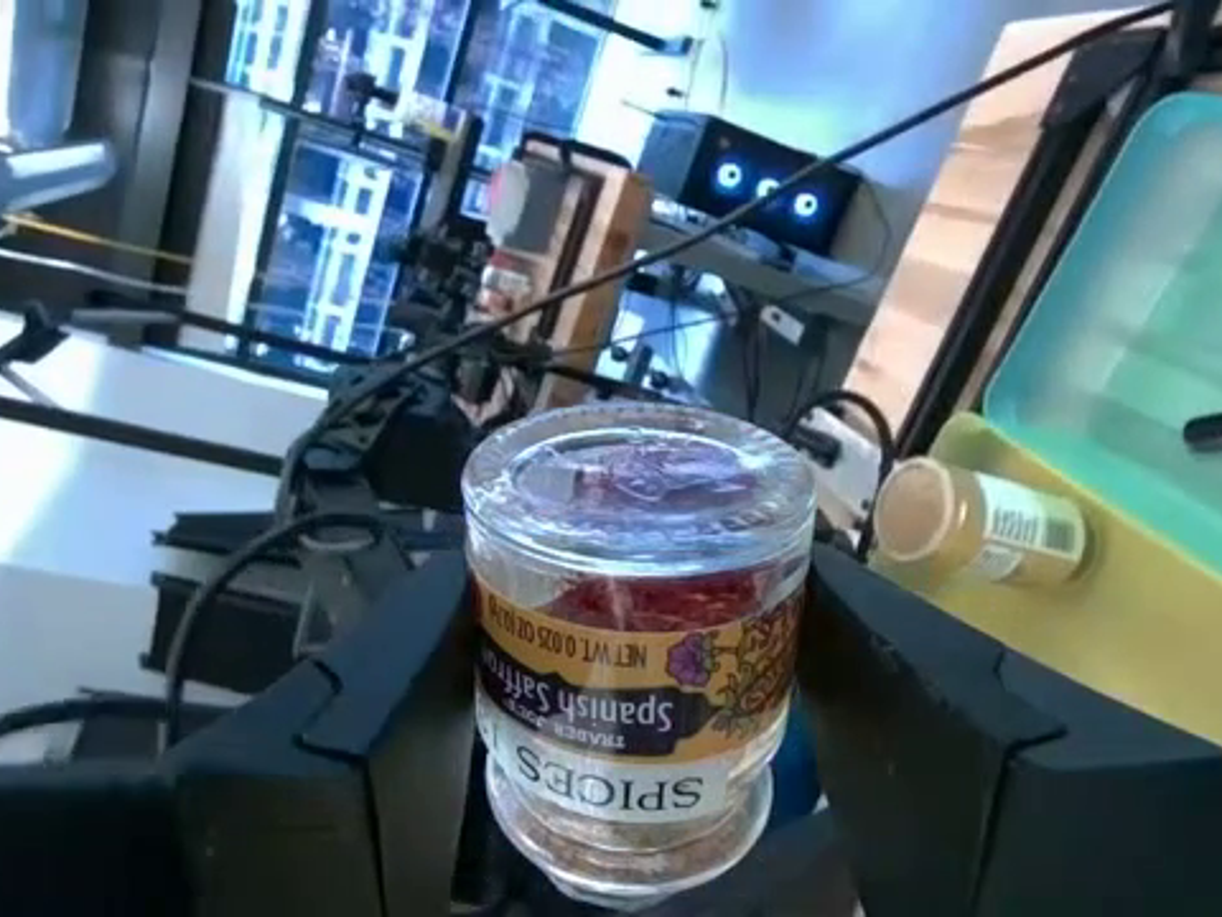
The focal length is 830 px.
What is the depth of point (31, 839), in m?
0.036
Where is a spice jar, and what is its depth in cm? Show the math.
Location: (966, 523)
Opposite edges: (878, 502), (1084, 558)
Span in pixels = sqrt((1084 - 878)^2 + (558 - 502)^2) = 213 px
True span: about 11.4 cm
Distance from the camera = focal length * true span / span in pixels = 830 * 11.4 / 213 = 44.4 cm
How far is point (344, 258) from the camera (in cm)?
395.0
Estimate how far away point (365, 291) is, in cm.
398.5
